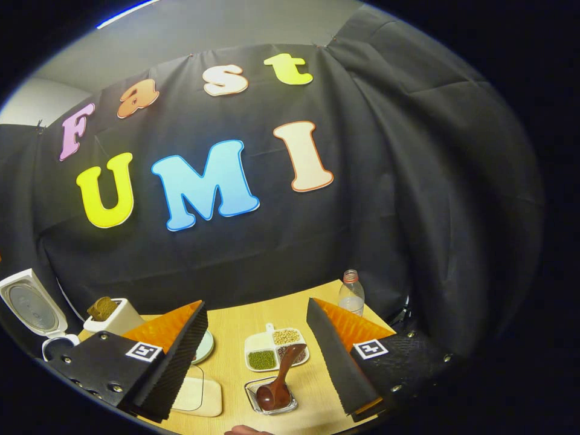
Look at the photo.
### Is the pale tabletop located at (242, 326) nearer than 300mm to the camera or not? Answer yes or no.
No

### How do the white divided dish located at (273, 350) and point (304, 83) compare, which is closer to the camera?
The white divided dish located at (273, 350)

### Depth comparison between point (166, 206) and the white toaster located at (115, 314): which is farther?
Point (166, 206)

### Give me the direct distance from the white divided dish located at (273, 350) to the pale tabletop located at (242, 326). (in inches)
About 6.4in

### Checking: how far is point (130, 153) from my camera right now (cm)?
About 54.8cm

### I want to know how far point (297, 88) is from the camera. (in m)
About 0.707m

